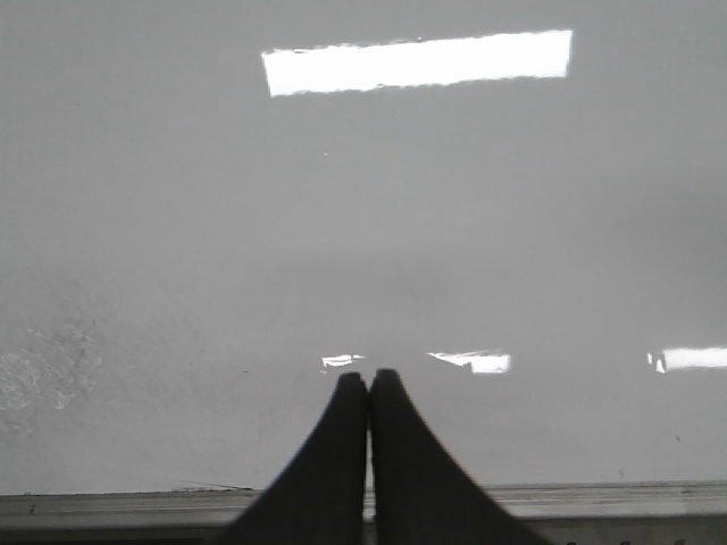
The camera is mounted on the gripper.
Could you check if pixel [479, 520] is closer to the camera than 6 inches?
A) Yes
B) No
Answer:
A
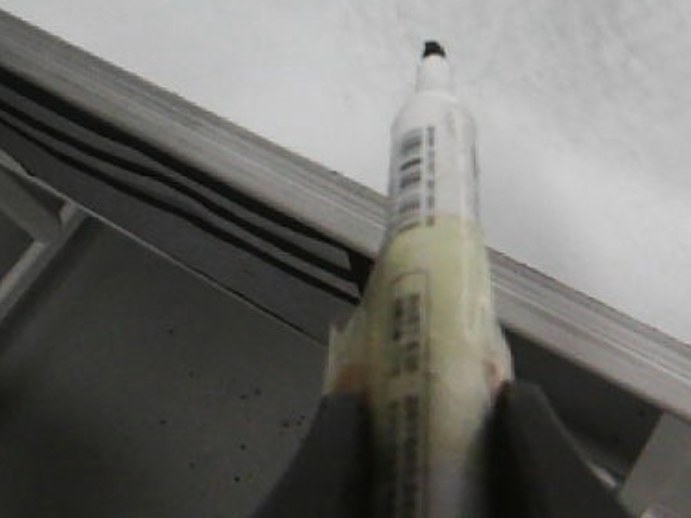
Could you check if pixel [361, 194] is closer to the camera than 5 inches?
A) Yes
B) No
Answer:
B
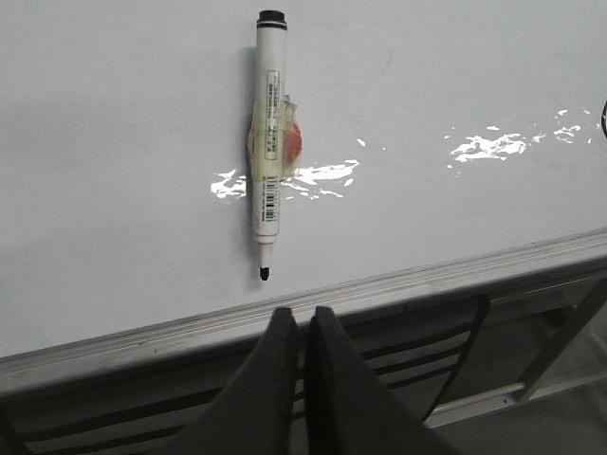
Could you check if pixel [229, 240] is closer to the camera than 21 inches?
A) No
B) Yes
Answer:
B
